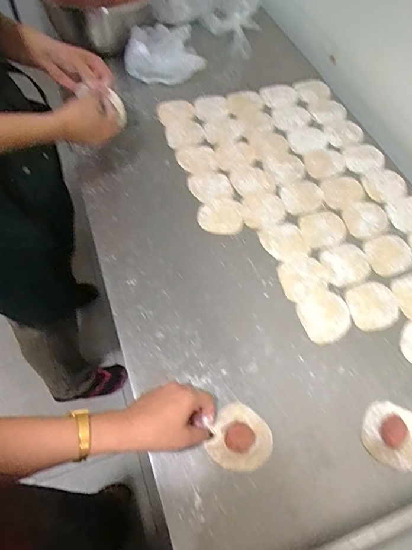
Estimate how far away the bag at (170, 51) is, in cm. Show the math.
Edge pixels: (124, 60), (206, 60)
Real size: about 17.9 cm
Size in the image = 206 - 124 = 82 px
Focal length: about 390 px
Distance from the camera = focal length * real size / size in the image = 390 * 17.9 / 82 = 85.1 cm
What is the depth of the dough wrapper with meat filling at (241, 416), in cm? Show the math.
Edge pixels: (254, 411), (225, 469)
Real size: about 8.1 cm
Size in the image = sqrt((254 - 225)^2 + (469 - 411)^2) = 65 px
Distance from the camera = focal length * real size / size in the image = 390 * 8.1 / 65 = 48.6 cm
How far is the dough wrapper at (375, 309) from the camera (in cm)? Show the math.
Edge pixels: (364, 283), (382, 330)
Real size: about 7.9 cm
Size in the image = sqrt((382 - 364)^2 + (330 - 283)^2) = 50 px
Distance from the camera = focal length * real size / size in the image = 390 * 7.9 / 50 = 61.6 cm
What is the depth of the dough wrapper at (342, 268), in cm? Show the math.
Edge pixels: (336, 245), (355, 284)
Real size: about 7.1 cm
Size in the image = sqrt((355 - 336)^2 + (284 - 245)^2) = 43 px
Distance from the camera = focal length * real size / size in the image = 390 * 7.1 / 43 = 64.4 cm
